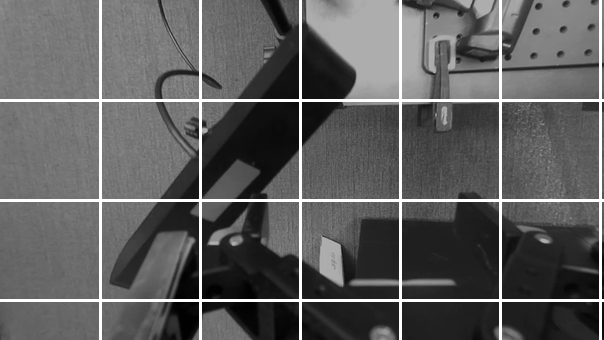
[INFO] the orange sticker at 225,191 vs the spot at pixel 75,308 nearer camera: The orange sticker at 225,191.
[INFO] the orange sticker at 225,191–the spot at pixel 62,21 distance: 5 feet.
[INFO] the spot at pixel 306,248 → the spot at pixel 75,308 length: 4 feet.
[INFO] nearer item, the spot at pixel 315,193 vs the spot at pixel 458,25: The spot at pixel 458,25.
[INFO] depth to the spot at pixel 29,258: 5 feet.
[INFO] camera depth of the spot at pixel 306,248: 4 feet.
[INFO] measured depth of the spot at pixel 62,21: 4 feet.
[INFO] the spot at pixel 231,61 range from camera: 4 feet.
